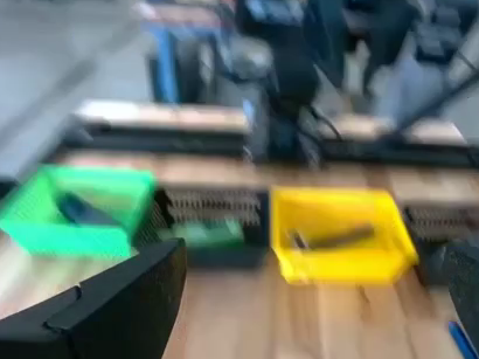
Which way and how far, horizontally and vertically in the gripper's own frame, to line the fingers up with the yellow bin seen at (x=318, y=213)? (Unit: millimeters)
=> 35mm to the right; 132mm down
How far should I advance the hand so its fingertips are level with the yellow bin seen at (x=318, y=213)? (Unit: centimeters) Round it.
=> 36cm
